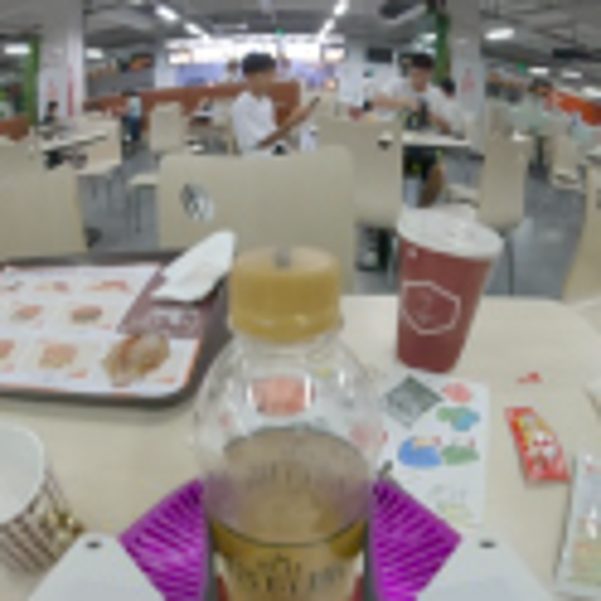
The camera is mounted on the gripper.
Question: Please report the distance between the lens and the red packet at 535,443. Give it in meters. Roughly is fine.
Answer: 0.3 metres.

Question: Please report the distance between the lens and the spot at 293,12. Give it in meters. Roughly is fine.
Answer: 6.3 metres.

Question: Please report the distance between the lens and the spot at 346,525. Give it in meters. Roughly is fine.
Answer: 0.1 metres.

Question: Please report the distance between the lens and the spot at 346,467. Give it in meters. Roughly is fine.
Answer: 0.1 metres.

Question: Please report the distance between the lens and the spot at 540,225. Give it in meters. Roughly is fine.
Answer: 3.5 metres.

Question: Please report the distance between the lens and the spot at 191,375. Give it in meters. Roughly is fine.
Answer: 0.3 metres.

